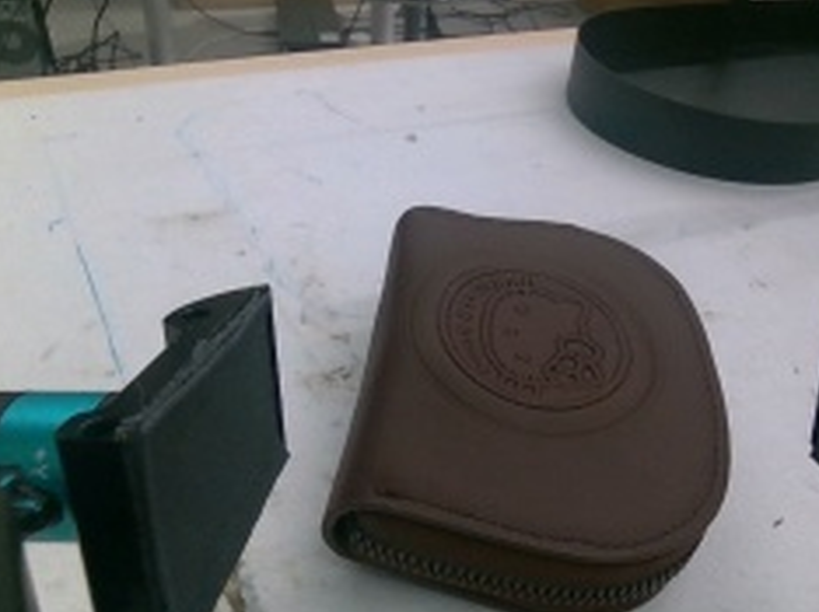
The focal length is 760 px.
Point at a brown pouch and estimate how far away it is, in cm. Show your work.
Position in the image: (530, 414)
Edges: (366, 375), (729, 465)
Span in pixels = sqrt((729 - 366)^2 + (465 - 375)^2) = 374 px
Real span: about 8.4 cm
Distance from the camera = focal length * real span / span in pixels = 760 * 8.4 / 374 = 17.1 cm
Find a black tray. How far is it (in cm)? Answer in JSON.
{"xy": [792, 78], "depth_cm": 46.5}
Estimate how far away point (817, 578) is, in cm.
18.1
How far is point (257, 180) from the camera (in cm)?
30.0
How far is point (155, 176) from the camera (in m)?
0.295
